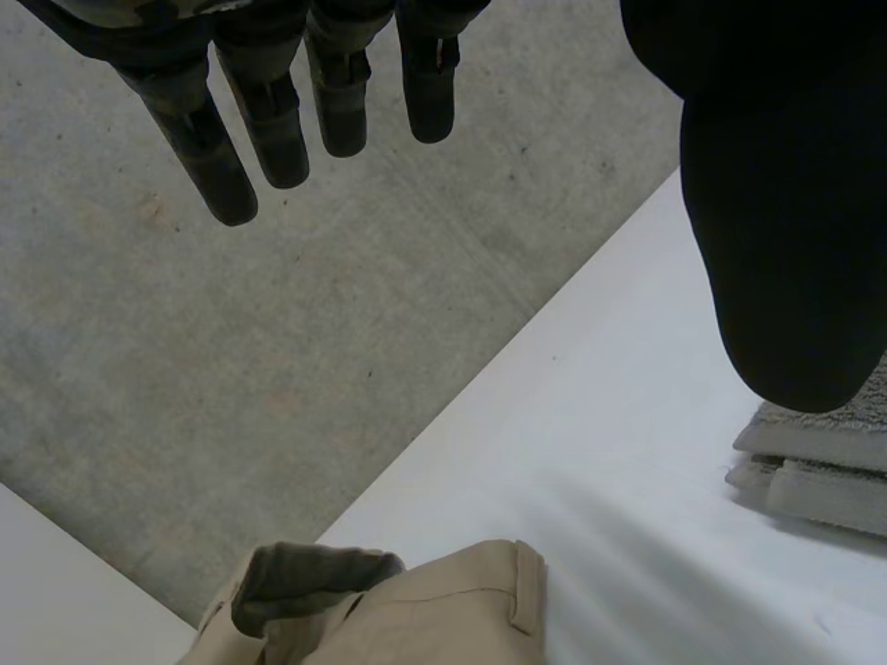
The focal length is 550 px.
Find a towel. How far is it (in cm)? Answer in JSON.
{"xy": [818, 464], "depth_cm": 21.3}
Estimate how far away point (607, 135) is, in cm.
73.6
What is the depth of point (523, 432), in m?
0.488
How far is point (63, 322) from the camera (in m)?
0.588
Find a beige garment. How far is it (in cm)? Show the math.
Location: (404, 610)
Opposite edges: (216, 601), (546, 601)
Span in pixels = 546 - 216 = 330 px
Real span ≈ 17.0 cm
Distance from the camera = focal length × real span / span in pixels = 550 × 17.0 / 330 = 28.3 cm
